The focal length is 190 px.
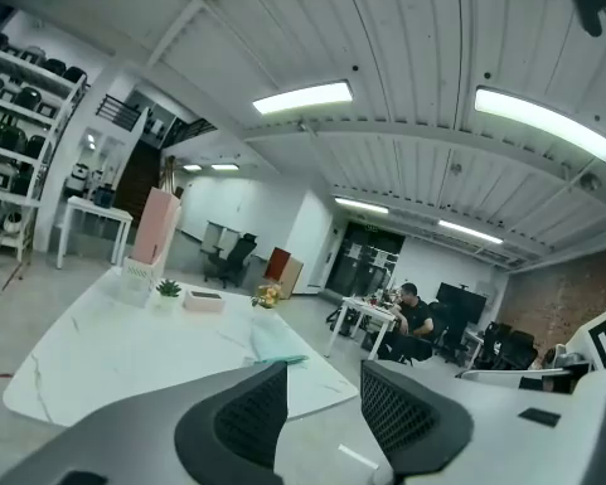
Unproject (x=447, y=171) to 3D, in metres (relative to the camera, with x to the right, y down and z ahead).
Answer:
(2.015, -1.074, 2.229)

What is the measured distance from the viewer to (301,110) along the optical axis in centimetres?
242.3

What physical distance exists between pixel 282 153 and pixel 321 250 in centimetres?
240.9

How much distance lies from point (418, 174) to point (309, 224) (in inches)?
94.40

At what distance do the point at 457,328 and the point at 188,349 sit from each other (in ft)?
16.559

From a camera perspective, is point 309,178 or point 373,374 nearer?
point 373,374

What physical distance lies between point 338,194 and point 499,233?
3.425m

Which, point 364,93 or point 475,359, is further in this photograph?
point 475,359

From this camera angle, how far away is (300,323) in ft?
9.290

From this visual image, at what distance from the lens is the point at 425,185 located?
9.315 feet

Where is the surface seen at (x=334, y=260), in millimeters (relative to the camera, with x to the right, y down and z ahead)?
(837, 465, 4996)

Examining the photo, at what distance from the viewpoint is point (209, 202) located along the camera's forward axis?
5.104 meters

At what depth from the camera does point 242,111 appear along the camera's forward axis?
2874 mm

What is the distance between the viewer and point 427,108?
5.067 feet

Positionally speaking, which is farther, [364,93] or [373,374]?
[364,93]

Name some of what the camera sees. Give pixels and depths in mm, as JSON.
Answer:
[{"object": "pouch", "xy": [275, 345], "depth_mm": 484}]

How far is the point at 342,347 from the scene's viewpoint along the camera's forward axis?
2368 mm

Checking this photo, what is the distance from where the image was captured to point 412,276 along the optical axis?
162.27 inches
